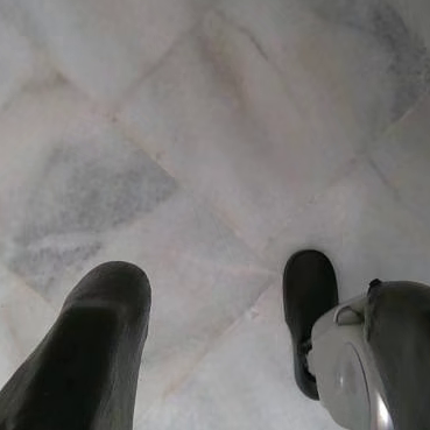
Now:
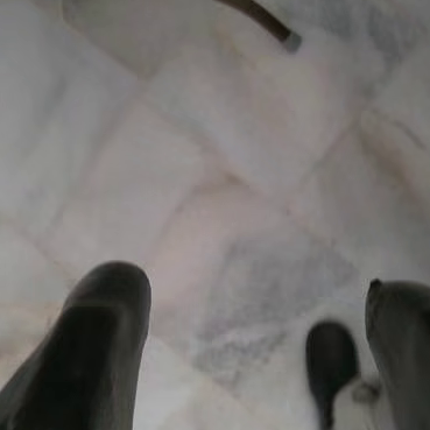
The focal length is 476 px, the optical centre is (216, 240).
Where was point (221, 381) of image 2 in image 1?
[35, 285]
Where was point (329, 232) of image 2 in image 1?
[155, 144]
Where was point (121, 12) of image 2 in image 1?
out of view
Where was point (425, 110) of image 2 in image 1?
[275, 15]
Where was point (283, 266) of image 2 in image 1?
[105, 175]
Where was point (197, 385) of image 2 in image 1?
[11, 286]
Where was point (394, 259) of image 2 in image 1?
[219, 177]
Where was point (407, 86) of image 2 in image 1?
out of view
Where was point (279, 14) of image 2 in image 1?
out of view
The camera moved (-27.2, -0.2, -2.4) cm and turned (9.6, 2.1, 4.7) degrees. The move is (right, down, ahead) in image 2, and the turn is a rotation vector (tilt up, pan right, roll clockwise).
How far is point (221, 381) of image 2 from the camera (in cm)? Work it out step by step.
In image 1: (35, 285)
Lens distortion: small
With the camera's turn undone = (35, 285) rotated by (-9.6, -2.1, -4.7) degrees = (16, 385)
Parallax in x = 16 - 221 = -205 px
Pixels from centre = 16 - 216 = -200 px
Depth = (focal length * move right - pixels from centre * move ahead) / parallax = (476 * (-27.2) - (-200) * (-2.4)) / (-205) = (-12947.2 - 480) / (-205) = -13427.2 / (-205) = 65.5 cm
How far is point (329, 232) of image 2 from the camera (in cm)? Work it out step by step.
In image 1: (155, 144)
Lens distortion: small
With the camera's turn undone = (155, 144) rotated by (-9.6, -2.1, -4.7) degrees = (134, 231)
Parallax in x = 134 - 329 = -195 px
Pixels from centre = 134 - 216 = -82 px
Depth = (focal length * move right - pixels from centre * move ahead) / parallax = (476 * (-27.2) - (-82) * (-2.4)) / (-195) = (-12947.2 - 196.8) / (-195) = -13144 / (-195) = 67.4 cm
